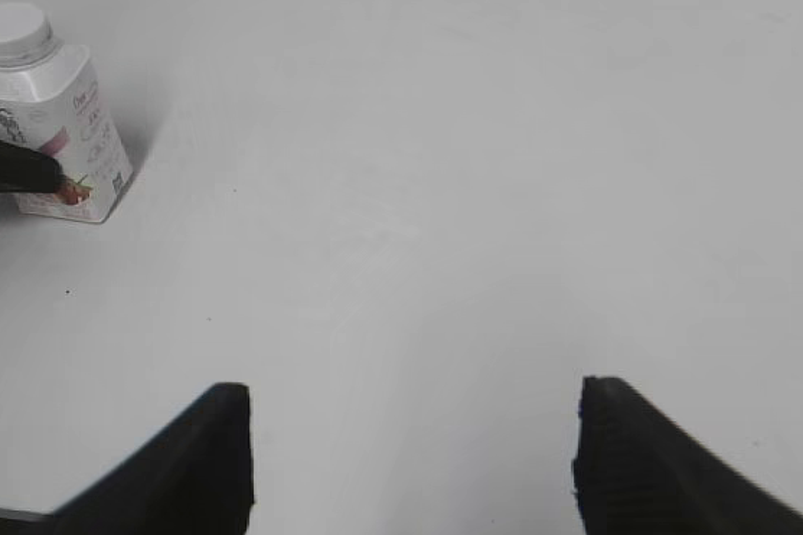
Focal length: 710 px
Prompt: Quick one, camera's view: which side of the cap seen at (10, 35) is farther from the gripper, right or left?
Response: left

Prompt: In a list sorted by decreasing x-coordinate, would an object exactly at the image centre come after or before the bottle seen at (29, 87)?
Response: before

